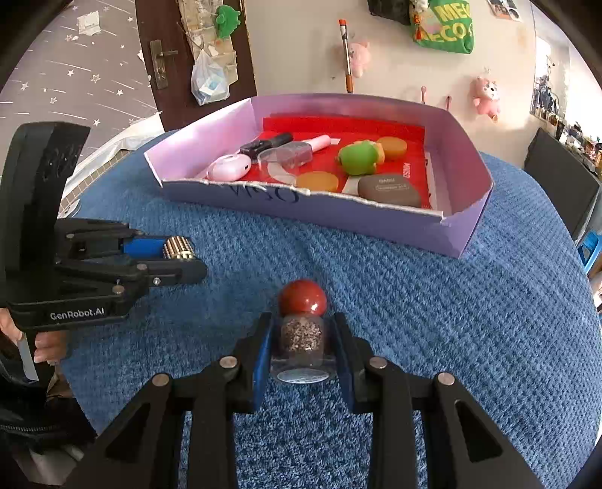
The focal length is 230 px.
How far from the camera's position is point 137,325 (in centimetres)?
13.4

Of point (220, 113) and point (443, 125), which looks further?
point (220, 113)

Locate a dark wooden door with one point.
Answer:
(169, 56)

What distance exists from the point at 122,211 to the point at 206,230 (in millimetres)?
181

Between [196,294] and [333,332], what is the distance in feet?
0.33

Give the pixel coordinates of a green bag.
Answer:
(444, 26)

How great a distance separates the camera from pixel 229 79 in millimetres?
953

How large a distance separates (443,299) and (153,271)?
0.18 metres

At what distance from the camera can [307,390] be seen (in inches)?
4.05

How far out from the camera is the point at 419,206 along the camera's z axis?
16.4 centimetres

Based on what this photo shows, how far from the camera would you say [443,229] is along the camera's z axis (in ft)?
0.42

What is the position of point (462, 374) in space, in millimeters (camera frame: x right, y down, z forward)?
(89, 63, 93)

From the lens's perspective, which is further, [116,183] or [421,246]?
[116,183]

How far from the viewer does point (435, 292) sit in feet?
0.42

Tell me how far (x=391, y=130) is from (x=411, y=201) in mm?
176

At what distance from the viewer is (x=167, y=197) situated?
22.8cm

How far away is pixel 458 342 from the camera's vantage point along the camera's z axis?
105 mm

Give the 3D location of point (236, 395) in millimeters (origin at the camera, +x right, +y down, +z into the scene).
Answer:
(-21, 43, 63)

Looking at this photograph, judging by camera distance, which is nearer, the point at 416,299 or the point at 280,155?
the point at 416,299
